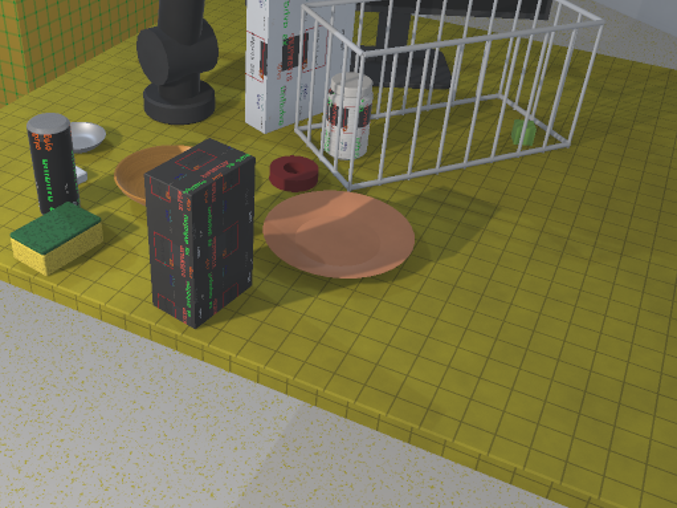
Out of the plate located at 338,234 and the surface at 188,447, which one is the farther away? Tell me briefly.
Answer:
The surface at 188,447 is the more distant one.
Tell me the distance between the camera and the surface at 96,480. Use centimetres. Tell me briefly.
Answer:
Approximately 183 cm.
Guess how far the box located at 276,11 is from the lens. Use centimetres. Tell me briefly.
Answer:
Estimated at 117 cm.
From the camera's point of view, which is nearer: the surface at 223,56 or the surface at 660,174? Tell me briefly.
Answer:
The surface at 660,174, it seems.
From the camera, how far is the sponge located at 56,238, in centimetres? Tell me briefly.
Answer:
Approximately 95 cm.
